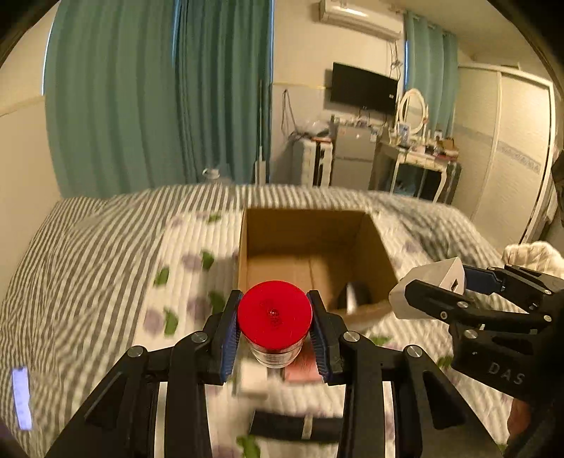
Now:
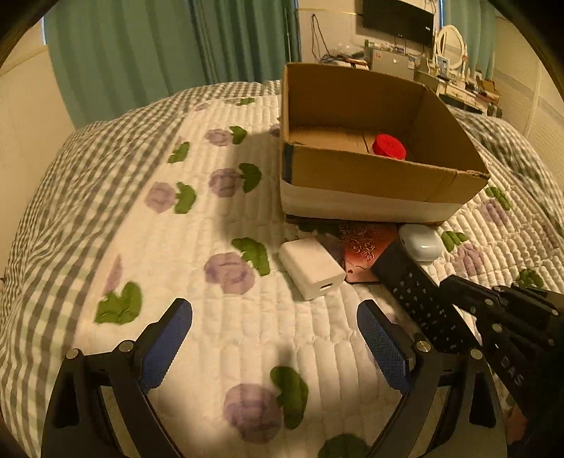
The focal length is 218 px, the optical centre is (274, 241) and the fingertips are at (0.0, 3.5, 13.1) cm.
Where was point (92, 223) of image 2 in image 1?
[106, 341]
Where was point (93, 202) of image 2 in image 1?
[103, 323]
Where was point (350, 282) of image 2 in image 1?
[288, 383]
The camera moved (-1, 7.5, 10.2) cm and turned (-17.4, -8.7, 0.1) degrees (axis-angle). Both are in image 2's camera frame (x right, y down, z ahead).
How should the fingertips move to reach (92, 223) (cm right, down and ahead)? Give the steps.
Same point in image 1: (106, 341)
Lens distortion: too large to triangulate
Depth ~ 14.7 cm
Right of the camera ~ -16.7 cm
Down from the camera ~ -1.6 cm
Offset = (right, down, depth) - fingertips = (-16.7, -1.6, 14.7) - (0.0, 3.5, 13.1) = (-16.7, -5.1, 1.6) cm
Between the fingers? no
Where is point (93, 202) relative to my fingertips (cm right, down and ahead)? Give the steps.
Same point in image 1: (103, 323)
Lens distortion: too large to triangulate
Depth ~ 15.8 cm
Right of the camera ~ -18.0 cm
Down from the camera ~ -3.9 cm
Offset = (right, down, depth) - fingertips = (-18.0, -3.9, 15.8) - (0.0, 3.5, 13.1) = (-18.0, -7.4, 2.7) cm
Between the fingers? no
